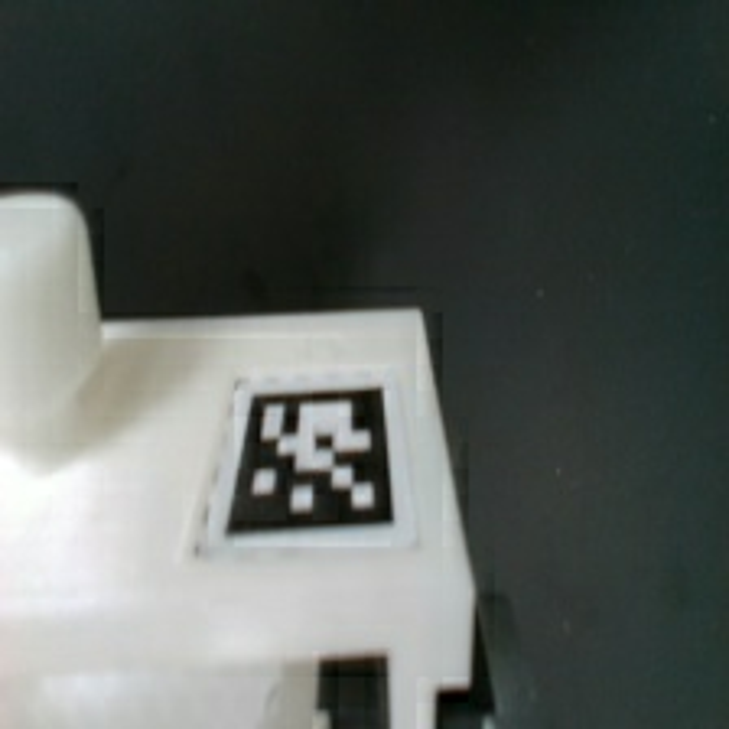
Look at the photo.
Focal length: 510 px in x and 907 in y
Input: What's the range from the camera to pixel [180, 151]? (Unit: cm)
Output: Depth: 11.4 cm.
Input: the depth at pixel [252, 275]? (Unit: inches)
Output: Maybe 4.7 in.
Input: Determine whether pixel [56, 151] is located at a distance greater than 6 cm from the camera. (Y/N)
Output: Y
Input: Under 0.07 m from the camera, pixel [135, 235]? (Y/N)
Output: N
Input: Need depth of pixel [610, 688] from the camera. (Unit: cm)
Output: 14.9 cm, roughly.
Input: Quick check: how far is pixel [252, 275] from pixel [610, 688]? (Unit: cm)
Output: About 12.0 cm, straight-line.
